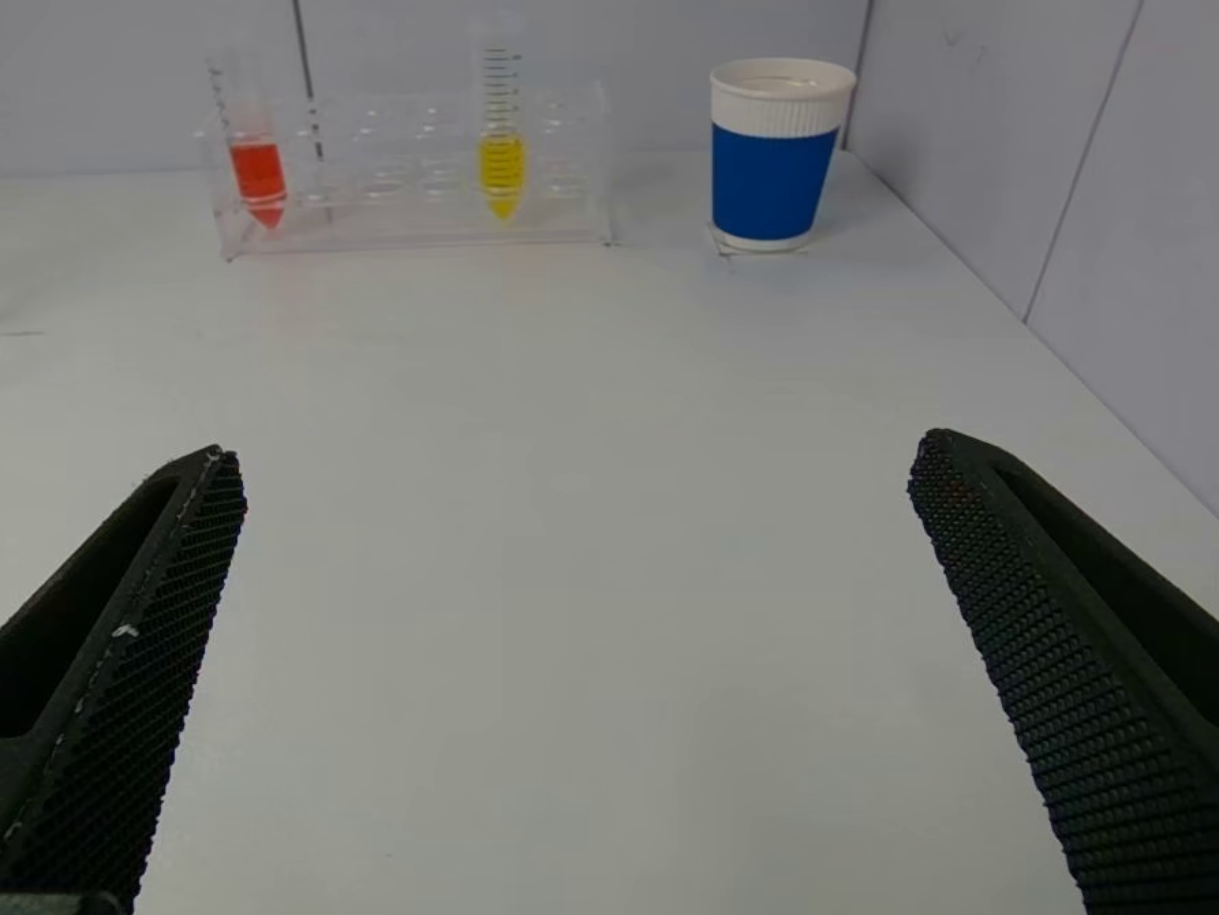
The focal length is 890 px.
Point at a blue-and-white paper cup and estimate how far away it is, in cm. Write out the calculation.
Location: (778, 97)
Edges: (783, 58), (783, 249)
Span in pixels = 249 − 58 = 191 px
Actual span ≈ 10.7 cm
Distance = focal length × actual span / span in pixels = 890 × 10.7 / 191 = 49.9 cm
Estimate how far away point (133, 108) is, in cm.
65.3
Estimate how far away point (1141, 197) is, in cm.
35.9
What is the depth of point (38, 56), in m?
0.631
